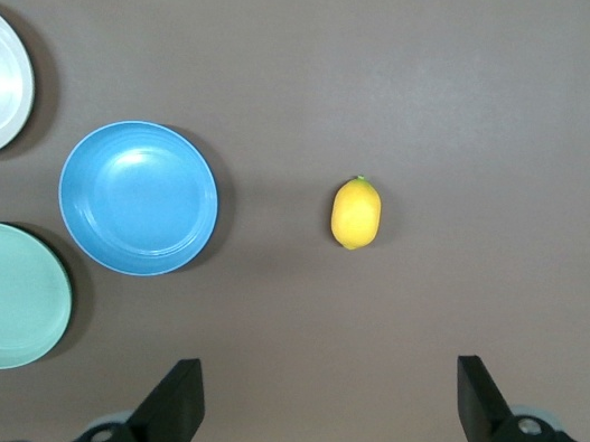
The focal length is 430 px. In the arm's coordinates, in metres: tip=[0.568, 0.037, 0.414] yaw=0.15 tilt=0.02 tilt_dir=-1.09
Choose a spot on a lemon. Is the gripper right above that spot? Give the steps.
Lemon: at (358, 204)
Where the gripper would land: (345, 214)
Offset right in the picture ≈ 0.016 m
Offset up in the picture ≈ 0.012 m
Picture right, in the arm's axes = (cos(yaw), sin(yaw)) = (cos(0.15), sin(0.15)) = (0.989, 0.149)
Picture up, in the arm's axes = (-sin(yaw), cos(yaw)) = (-0.149, 0.989)
Move = offset right × picture right + offset up × picture up = 0.016 × (0.989, 0.149) + 0.012 × (-0.149, 0.989) = (0.014, 0.014) m
New position = tip + move = (0.568, 0.037) + (0.014, 0.014) = (0.582, 0.051) m
Distance to move = √(0.014² + 0.014²) = 0.01980 m
Lined up (within 0.02 m)? 0.01980 < 0.02, so yes
